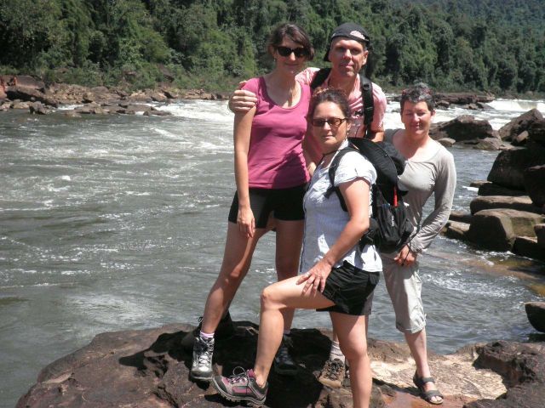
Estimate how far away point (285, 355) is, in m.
3.562
